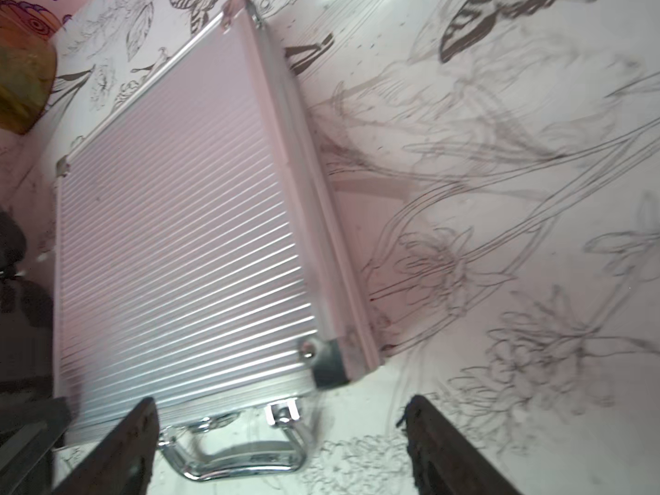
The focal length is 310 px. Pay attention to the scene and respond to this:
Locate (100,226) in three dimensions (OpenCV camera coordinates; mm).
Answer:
(-160, -14, 194)

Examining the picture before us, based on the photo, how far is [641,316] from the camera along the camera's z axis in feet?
0.47

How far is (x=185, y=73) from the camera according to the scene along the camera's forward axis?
0.607 ft

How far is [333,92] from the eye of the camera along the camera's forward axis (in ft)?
0.70

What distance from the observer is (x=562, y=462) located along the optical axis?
145mm

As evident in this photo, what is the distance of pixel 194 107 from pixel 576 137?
0.20 metres

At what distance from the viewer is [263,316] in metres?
0.14

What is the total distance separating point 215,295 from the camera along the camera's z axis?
0.486 feet

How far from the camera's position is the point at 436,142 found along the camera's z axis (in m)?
0.18

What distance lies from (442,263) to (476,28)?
4.88 inches

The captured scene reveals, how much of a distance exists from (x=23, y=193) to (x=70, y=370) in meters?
0.37

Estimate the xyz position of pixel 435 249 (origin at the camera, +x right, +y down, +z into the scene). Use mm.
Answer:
(53, 0, 175)

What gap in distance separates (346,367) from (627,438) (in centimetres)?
11.0

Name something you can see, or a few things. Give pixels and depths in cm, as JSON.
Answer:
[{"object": "handle", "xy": [244, 455], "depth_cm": 19.4}]

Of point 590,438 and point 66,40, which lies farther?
point 66,40

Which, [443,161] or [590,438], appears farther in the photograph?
[443,161]

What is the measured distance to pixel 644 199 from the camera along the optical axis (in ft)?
0.49

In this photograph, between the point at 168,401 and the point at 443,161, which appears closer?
the point at 168,401
